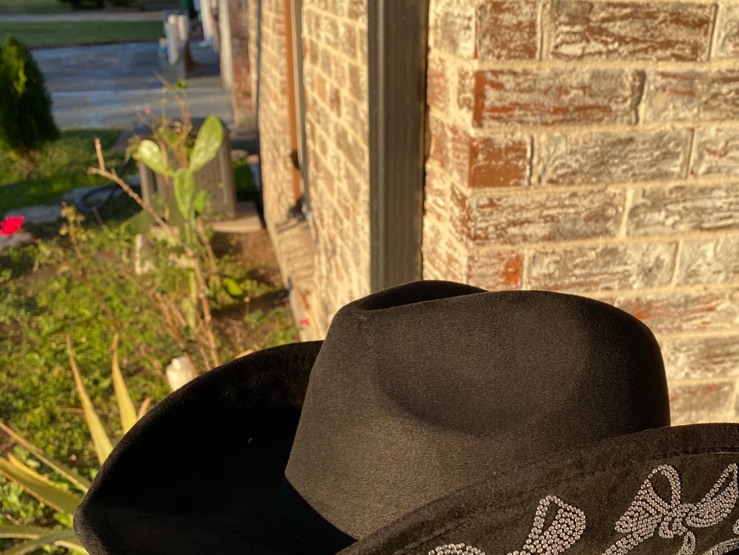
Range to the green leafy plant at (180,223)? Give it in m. 2.898
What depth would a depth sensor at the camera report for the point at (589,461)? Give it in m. 0.851
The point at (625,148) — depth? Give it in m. 1.248
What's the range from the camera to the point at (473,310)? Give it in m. 0.969
